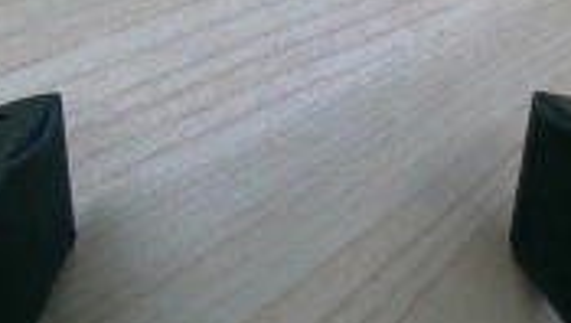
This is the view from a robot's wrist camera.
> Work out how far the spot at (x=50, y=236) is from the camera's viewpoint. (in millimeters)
It's 84 millimeters away.
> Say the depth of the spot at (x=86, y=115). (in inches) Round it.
About 4 inches.
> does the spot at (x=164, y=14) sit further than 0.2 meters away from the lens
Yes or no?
no
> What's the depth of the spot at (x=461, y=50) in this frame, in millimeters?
122 millimeters from the camera.
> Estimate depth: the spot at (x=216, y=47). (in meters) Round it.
Depth: 0.12 meters.
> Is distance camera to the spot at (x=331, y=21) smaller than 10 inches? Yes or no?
yes
